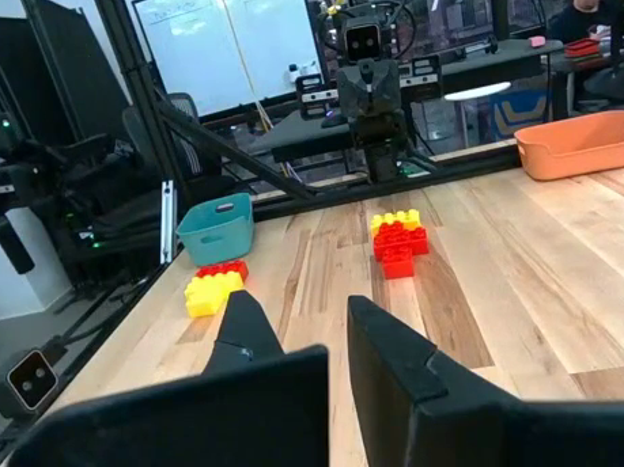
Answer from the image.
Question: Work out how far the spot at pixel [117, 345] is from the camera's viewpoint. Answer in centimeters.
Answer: 49.8

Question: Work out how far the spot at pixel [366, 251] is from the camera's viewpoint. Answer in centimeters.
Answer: 56.7

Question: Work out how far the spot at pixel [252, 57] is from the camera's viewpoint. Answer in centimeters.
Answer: 323.4

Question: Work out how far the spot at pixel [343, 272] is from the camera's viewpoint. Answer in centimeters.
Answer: 52.9

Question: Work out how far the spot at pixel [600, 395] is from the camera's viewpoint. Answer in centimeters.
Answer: 27.9

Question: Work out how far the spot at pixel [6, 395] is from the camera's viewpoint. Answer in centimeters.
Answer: 38.4

